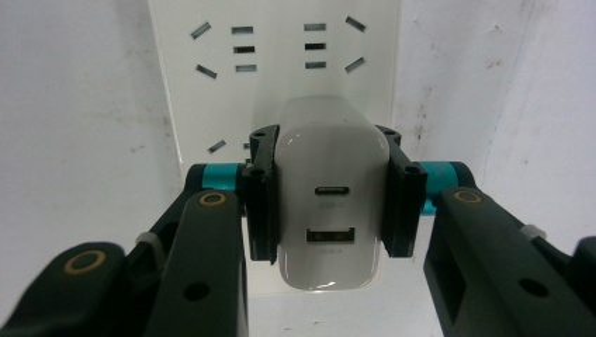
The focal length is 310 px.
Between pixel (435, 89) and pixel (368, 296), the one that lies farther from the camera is pixel (368, 296).
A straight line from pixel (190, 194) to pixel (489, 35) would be 0.146 m long.
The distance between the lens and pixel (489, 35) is 0.137 m.
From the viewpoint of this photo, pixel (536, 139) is 0.156 m away.
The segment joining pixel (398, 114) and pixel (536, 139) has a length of 0.075 m.
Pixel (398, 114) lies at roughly 0.148 m from the camera.
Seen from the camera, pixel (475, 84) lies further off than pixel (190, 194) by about 0.076 m.
